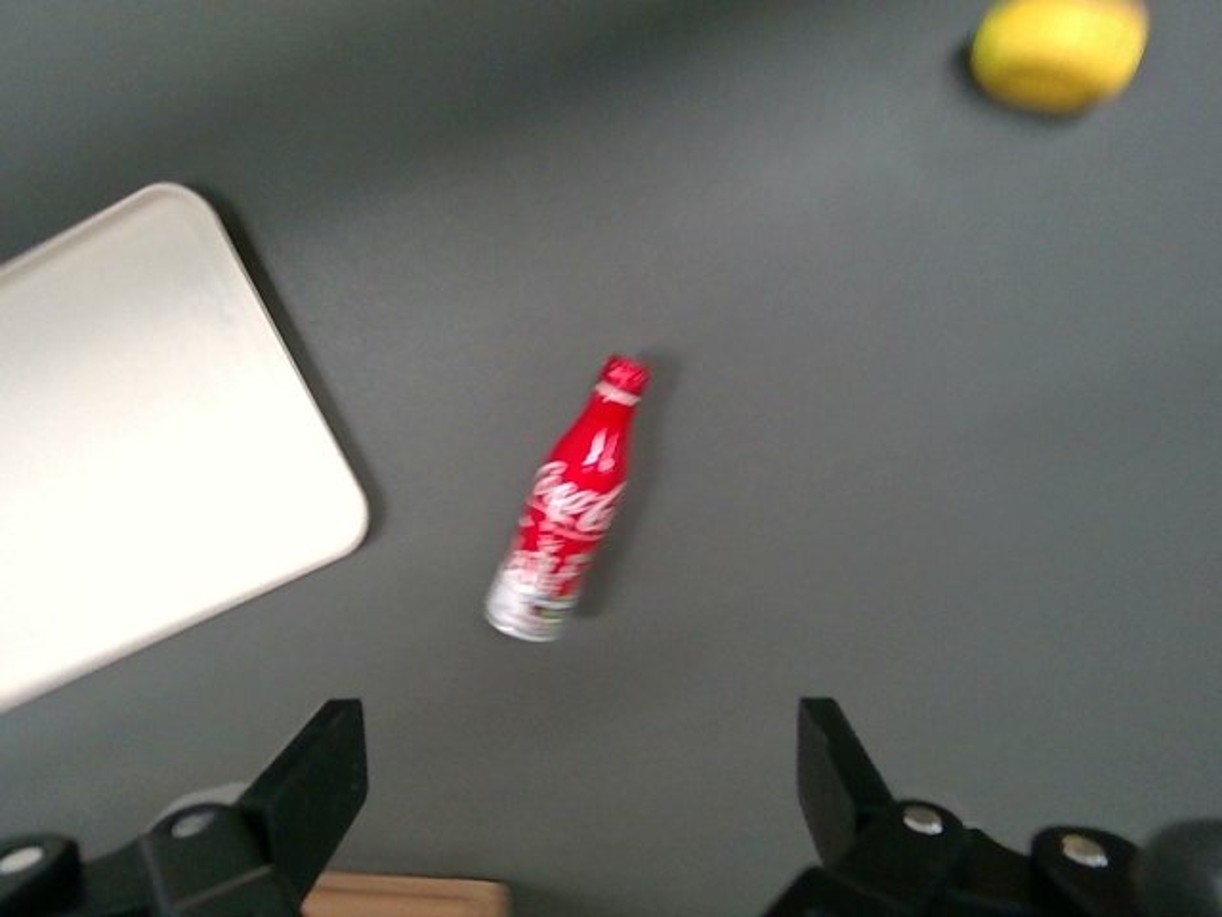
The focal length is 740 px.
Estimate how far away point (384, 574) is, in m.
0.518
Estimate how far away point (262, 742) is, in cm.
55.3
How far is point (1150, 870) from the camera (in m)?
0.087
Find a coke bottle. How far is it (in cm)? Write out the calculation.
Pixel: (569, 501)
Opposite edges: (516, 639), (632, 359)
Size in the image = √((632 - 516)² + (639 - 359)²) = 303 px
True size ≈ 18.9 cm
Distance from the camera = focal length × true size / size in the image = 740 × 18.9 / 303 = 46.2 cm
